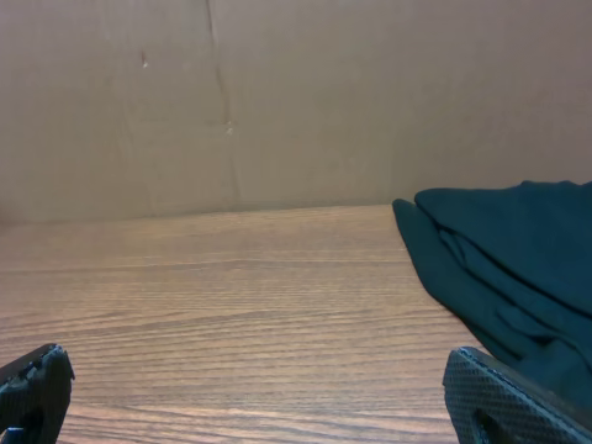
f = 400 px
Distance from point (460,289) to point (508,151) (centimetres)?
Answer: It comes to 30.9 centimetres.
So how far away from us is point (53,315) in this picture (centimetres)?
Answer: I'd estimate 42.4 centimetres.
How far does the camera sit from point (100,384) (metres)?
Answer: Point (100,384) sits about 0.332 metres away.
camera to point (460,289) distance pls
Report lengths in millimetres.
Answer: 412 millimetres, roughly.
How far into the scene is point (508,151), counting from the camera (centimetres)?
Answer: Estimated at 62.1 centimetres.
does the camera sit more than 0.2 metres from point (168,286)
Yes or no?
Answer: yes
